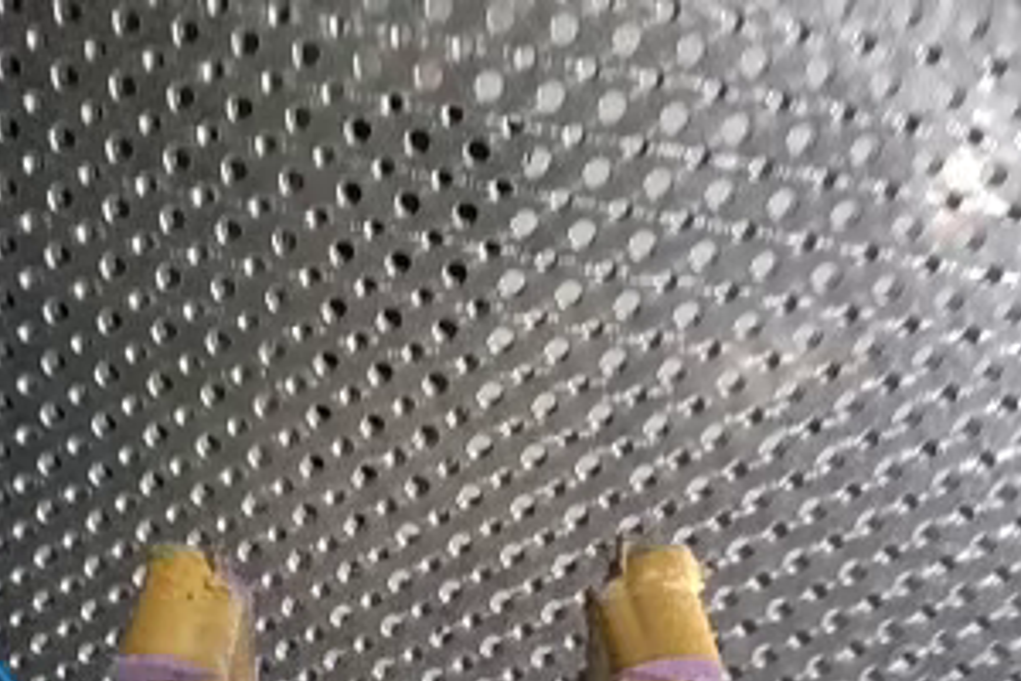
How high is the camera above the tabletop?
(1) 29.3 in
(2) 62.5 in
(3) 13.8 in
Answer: 3
